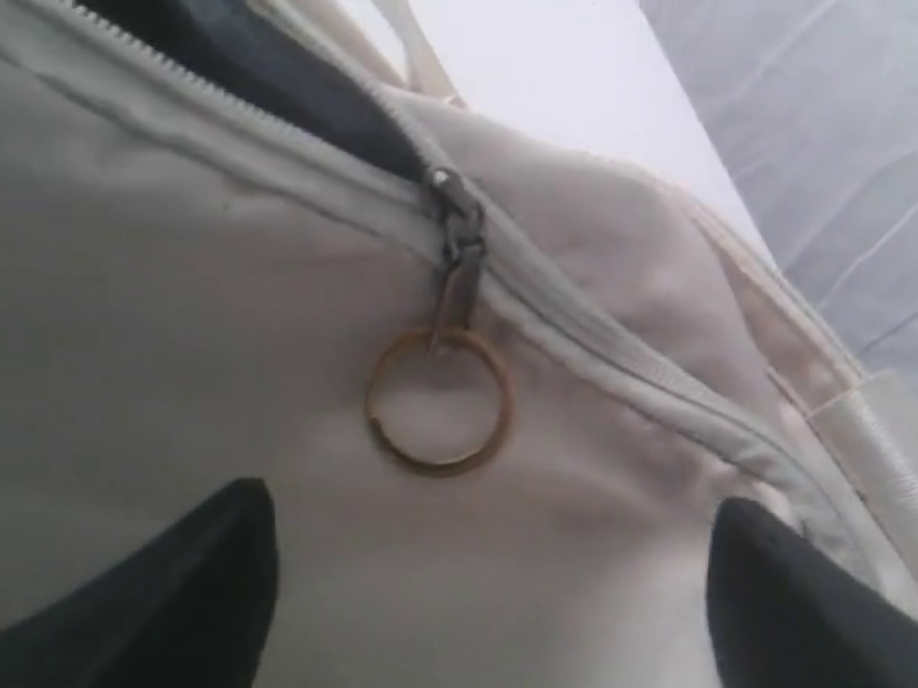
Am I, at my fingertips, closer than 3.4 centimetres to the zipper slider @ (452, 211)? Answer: Nope
